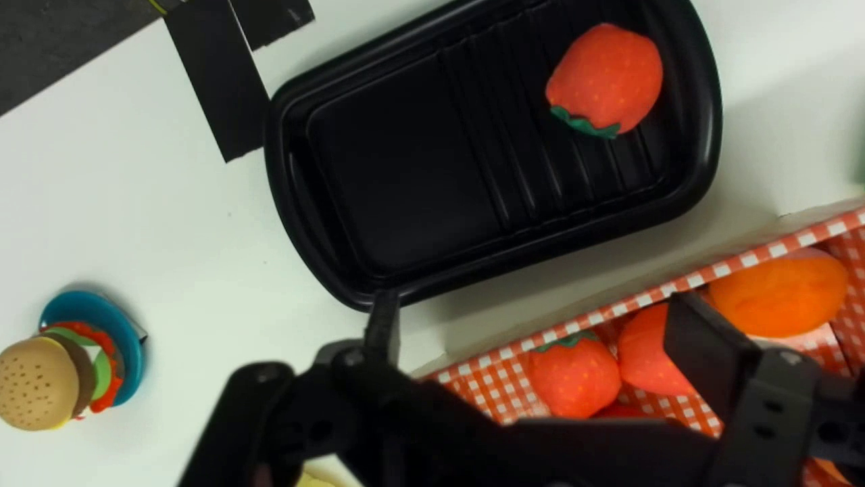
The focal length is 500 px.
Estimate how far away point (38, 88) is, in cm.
129.6
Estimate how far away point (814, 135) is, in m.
0.27
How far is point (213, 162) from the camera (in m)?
0.35
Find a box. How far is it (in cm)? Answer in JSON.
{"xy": [488, 381], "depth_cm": 33.1}
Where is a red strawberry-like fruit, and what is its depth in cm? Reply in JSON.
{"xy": [605, 82], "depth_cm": 23.8}
